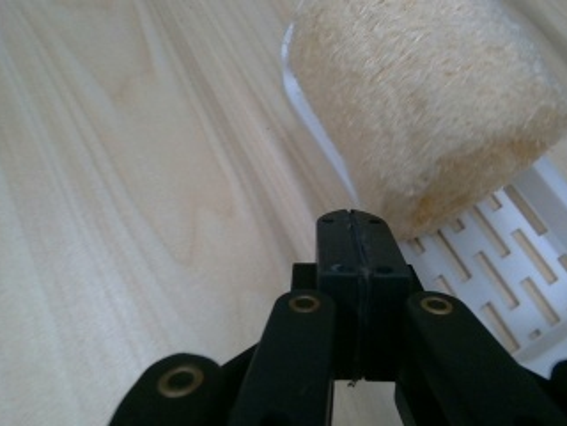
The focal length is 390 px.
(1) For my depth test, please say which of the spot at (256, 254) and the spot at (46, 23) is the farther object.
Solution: spot at (46, 23)
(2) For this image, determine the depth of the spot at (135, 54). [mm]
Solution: 177
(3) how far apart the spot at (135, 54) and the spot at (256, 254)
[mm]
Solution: 109
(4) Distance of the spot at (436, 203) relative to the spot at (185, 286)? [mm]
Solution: 91
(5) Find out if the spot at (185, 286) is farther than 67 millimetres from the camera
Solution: Yes.
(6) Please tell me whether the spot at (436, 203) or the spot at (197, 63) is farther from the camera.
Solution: spot at (197, 63)
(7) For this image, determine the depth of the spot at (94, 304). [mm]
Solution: 138
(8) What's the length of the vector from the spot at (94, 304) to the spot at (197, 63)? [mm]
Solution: 108
